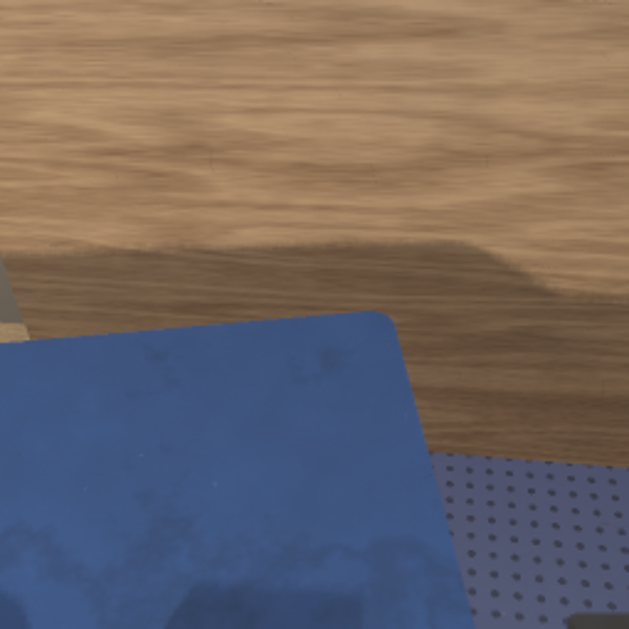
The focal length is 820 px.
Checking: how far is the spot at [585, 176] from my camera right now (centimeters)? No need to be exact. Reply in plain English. The z-distance from the camera to the spot at [585, 176] is 72cm.
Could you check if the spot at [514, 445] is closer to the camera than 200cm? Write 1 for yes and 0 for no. 1
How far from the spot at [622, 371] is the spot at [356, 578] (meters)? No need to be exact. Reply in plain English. The distance separating the spot at [356, 578] and the spot at [622, 371] is roughly 0.52m.
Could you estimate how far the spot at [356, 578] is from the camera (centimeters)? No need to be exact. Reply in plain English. From the viewpoint of this photo, the spot at [356, 578] is 43cm away.
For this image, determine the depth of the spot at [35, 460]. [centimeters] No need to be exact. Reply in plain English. The spot at [35, 460] is at a depth of 50cm.
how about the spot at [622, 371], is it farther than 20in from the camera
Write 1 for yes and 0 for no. 1
